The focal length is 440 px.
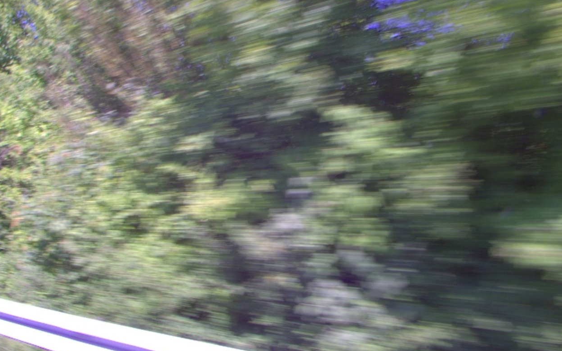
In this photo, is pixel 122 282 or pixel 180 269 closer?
pixel 180 269

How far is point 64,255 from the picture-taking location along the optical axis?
16.7 ft

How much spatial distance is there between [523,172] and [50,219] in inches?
226

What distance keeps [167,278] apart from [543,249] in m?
2.94

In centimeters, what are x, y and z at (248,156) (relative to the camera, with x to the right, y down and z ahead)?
(-33, -19, 455)

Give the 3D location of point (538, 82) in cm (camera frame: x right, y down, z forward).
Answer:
(120, -41, 215)

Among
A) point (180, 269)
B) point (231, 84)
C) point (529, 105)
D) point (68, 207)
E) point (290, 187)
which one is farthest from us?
point (68, 207)

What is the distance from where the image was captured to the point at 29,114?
29.7 ft

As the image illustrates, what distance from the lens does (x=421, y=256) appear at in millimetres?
3216

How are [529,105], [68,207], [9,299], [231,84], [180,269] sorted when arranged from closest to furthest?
[529,105] → [231,84] → [180,269] → [68,207] → [9,299]

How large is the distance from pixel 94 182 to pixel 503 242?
475cm

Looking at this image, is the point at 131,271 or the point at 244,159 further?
the point at 244,159

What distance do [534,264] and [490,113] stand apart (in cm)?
86

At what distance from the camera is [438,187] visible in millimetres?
2327

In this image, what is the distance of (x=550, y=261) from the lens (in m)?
2.07

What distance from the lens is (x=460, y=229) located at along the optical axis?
258 cm

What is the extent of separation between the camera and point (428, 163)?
269cm

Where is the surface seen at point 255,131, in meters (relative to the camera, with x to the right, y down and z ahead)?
(-0.28, -0.45, 4.74)

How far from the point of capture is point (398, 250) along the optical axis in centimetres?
335

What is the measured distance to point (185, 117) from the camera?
450 centimetres

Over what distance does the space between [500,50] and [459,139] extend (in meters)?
1.07

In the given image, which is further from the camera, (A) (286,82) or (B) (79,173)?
(B) (79,173)

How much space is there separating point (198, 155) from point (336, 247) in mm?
1569
